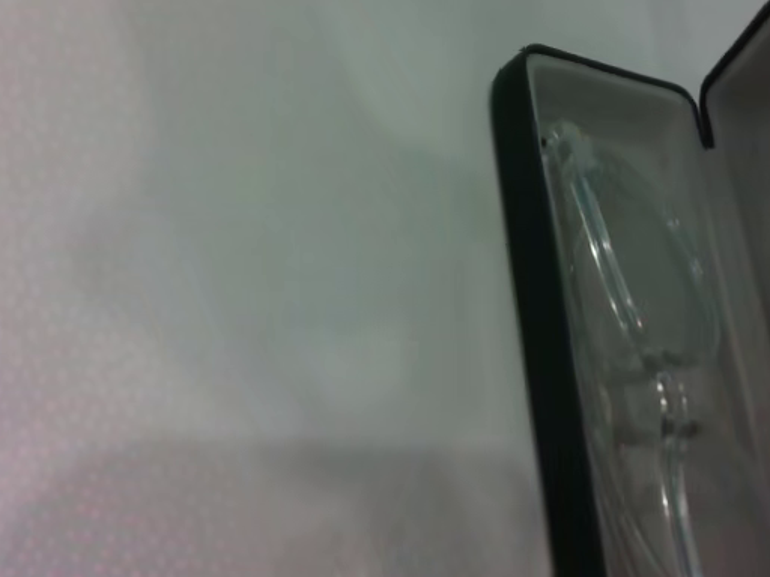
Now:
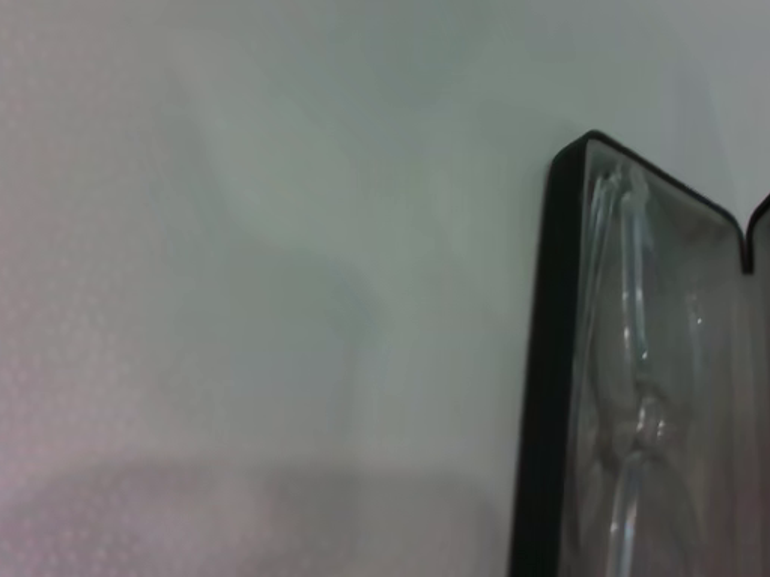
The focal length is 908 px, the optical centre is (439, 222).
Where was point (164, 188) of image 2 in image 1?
[263, 73]
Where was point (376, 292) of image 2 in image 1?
[450, 183]
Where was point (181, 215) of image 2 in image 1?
[277, 98]
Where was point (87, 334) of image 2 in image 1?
[199, 193]
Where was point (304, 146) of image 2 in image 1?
[386, 46]
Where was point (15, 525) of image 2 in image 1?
[140, 348]
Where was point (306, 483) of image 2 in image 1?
[387, 343]
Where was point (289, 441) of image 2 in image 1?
[372, 305]
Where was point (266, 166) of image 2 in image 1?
[352, 61]
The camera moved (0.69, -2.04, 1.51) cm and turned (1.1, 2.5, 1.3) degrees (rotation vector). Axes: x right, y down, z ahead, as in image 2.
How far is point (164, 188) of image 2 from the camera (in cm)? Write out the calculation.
Match in image 1: (263, 73)
Lens distortion: small
Without the rotation = (263, 73) rotated by (-1.1, -2.5, -1.3) degrees = (219, 94)
Disparity in y = 94 - 188 = -94 px
Pixels from centre = 94 - 222 = -128 px
Depth = (focal length × move down - pixels from centre × move ahead) / disparity = (908 × (-2.04) - (-128) × 1.51) / (-94) = (-1852.32 - (-193.28)) / (-94) = -1659.04 / (-94) = 17.6 cm
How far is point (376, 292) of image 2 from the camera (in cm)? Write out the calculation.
Match in image 1: (450, 183)
Lens distortion: small
Without the rotation = (450, 183) rotated by (-1.1, -2.5, -1.3) degrees = (410, 201)
Disparity in y = 201 - 292 = -91 px
Pixels from centre = 201 - 222 = -21 px
Depth = (focal length × move down - pixels from centre × move ahead) / disparity = (908 × (-2.04) - (-21) × 1.51) / (-91) = (-1852.32 - (-31.71)) / (-91) = -1820.61 / (-91) = 20.0 cm
